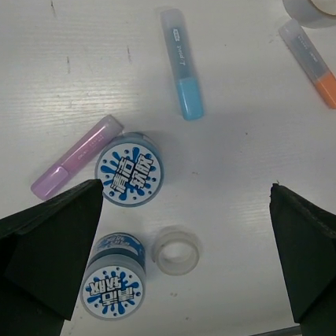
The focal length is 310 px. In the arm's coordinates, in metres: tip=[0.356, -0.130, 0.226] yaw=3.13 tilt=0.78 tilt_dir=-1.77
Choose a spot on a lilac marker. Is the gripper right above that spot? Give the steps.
Lilac marker: pixel (76, 168)
Where the gripper would land: (161, 152)
Error right in the picture ≈ -0.090 m
Error up in the picture ≈ -0.022 m
Picture right, in the arm's axes = (cos(yaw), sin(yaw)) = (cos(3.13), sin(3.13)) = (-1.000, 0.012)
Picture up, in the arm's axes = (-sin(yaw), cos(yaw)) = (-0.012, -1.000)
Move = error right × picture right + error up × picture up = -0.090 × (-1.000, 0.012) + (-0.022) × (-0.012, -1.000) = (0.090, 0.021) m
Target = tip + move = (0.356, -0.130) + (0.090, 0.021) = (0.446, -0.109) m
Distance to move = √(0.090² + 0.021²) = 0.092 m
Lined up (within 0.02 m)? 0.092 ≥ 0.02, so no
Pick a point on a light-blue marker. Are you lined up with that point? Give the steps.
Light-blue marker: pixel (183, 84)
Where the gripper would land: (161, 152)
Error right in the picture ≈ 0.026 m
Error up in the picture ≈ 0.069 m
Picture right, in the arm's axes = (cos(yaw), sin(yaw)) = (cos(3.13), sin(3.13)) = (-1.000, 0.012)
Picture up, in the arm's axes = (-sin(yaw), cos(yaw)) = (-0.012, -1.000)
Move = error right × picture right + error up × picture up = 0.026 × (-1.000, 0.012) + 0.069 × (-0.012, -1.000) = (-0.027, -0.069) m
Target = tip + move = (0.356, -0.130) + (-0.027, -0.069) = (0.329, -0.199) m
Distance to move = √((-0.027)² + (-0.069)²) = 0.074 m
Lined up (within 0.02 m)? 0.074 ≥ 0.02, so no
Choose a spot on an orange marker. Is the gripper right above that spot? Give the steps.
Orange marker: pixel (312, 63)
Where the gripper would land: (161, 152)
Error right in the picture ≈ 0.176 m
Error up in the picture ≈ 0.097 m
Picture right, in the arm's axes = (cos(yaw), sin(yaw)) = (cos(3.13), sin(3.13)) = (-1.000, 0.012)
Picture up, in the arm's axes = (-sin(yaw), cos(yaw)) = (-0.012, -1.000)
Move = error right × picture right + error up × picture up = 0.176 × (-1.000, 0.012) + 0.097 × (-0.012, -1.000) = (-0.177, -0.095) m
Target = tip + move = (0.356, -0.130) + (-0.177, -0.095) = (0.179, -0.225) m
Distance to move = √((-0.177)² + (-0.095)²) = 0.201 m
Lined up (within 0.02 m)? 0.201 ≥ 0.02, so no
